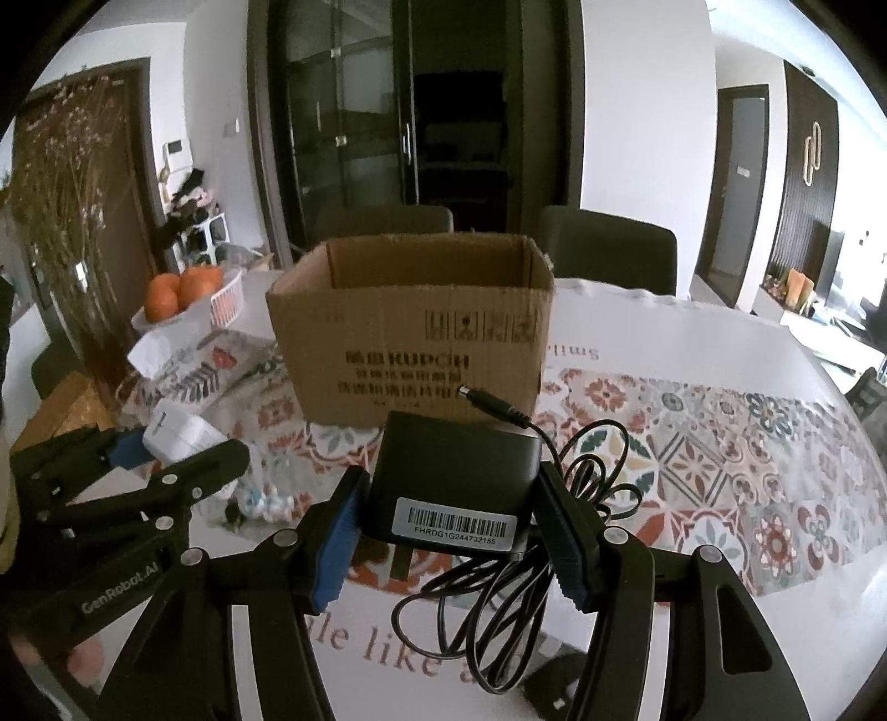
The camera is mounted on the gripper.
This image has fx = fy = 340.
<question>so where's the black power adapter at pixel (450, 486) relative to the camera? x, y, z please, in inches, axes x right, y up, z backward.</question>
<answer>(0.0, -1.2, -3.9)</answer>
